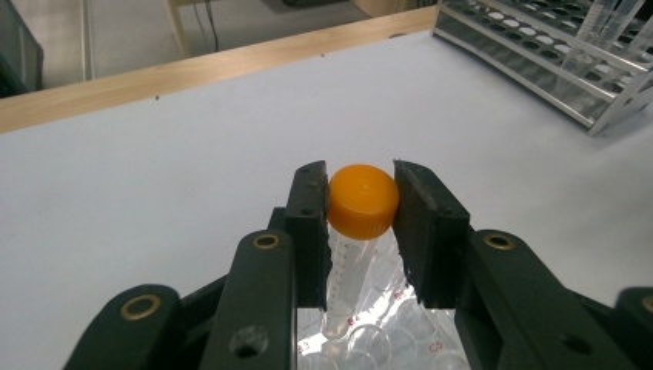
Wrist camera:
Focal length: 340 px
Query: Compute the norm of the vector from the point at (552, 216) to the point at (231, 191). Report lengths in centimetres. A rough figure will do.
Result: 26
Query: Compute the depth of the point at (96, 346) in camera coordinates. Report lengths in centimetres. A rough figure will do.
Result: 5
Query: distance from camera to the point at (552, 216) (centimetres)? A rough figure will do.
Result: 27
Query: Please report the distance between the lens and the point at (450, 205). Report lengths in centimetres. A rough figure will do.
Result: 8
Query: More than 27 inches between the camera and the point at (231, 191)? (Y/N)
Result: N.
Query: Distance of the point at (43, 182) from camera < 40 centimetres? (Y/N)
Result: Y.
